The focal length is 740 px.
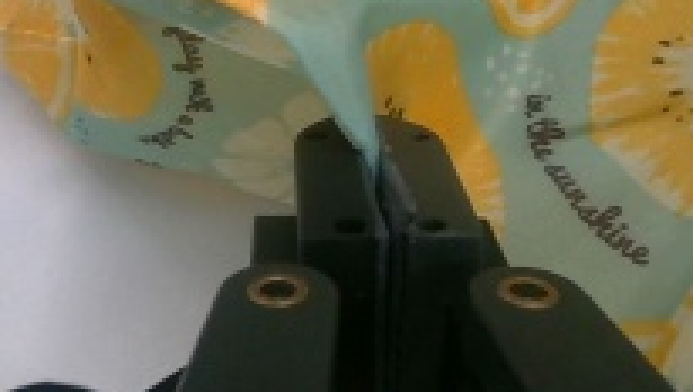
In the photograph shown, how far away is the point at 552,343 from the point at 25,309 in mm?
144

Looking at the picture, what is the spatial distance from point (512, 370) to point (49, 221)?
15.2 centimetres

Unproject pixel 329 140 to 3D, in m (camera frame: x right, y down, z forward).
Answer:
(-0.003, -0.009, 0.116)

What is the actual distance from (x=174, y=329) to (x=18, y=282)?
0.040 m

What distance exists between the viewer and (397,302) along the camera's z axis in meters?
0.090

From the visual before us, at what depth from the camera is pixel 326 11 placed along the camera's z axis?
11.8 cm

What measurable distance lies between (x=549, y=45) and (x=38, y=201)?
134 millimetres

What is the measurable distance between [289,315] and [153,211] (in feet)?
0.422

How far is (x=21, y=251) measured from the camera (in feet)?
0.594

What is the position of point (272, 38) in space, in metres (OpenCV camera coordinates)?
(-0.011, -0.024, 0.110)

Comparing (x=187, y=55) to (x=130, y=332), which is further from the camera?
(x=130, y=332)

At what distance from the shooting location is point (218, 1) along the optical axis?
111mm

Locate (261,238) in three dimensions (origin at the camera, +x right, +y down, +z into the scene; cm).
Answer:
(-1.2, 0.6, 10.0)

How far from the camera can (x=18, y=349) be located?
170 millimetres

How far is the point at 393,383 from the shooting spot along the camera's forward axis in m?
0.091

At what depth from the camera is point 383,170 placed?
0.347 ft

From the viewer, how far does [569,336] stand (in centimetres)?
7.1

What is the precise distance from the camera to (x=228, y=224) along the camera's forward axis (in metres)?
0.196
